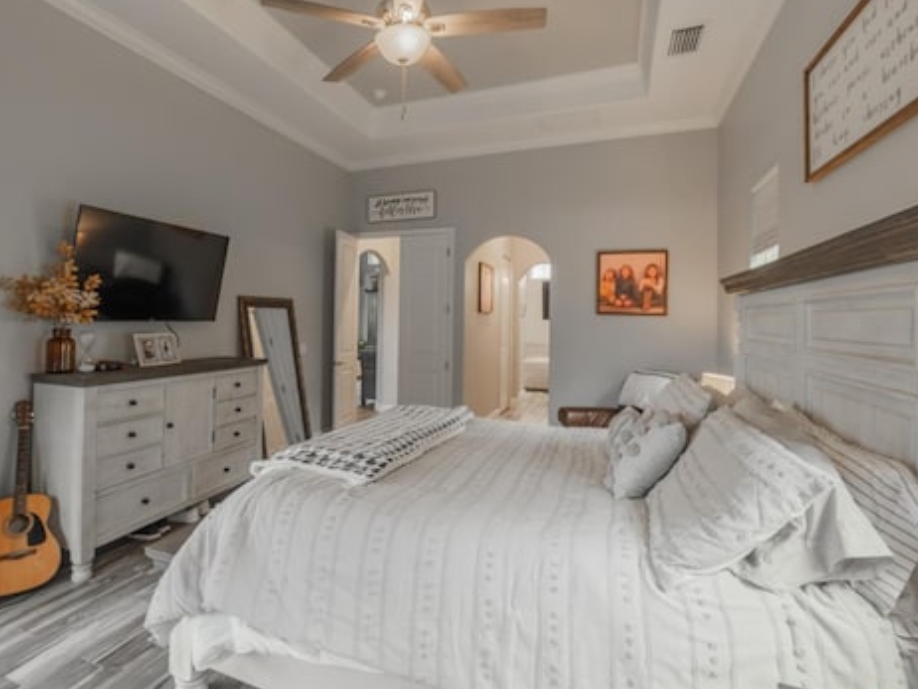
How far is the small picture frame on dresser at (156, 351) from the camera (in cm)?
310.4
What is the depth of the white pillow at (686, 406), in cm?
205.8
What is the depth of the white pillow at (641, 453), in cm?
162.8
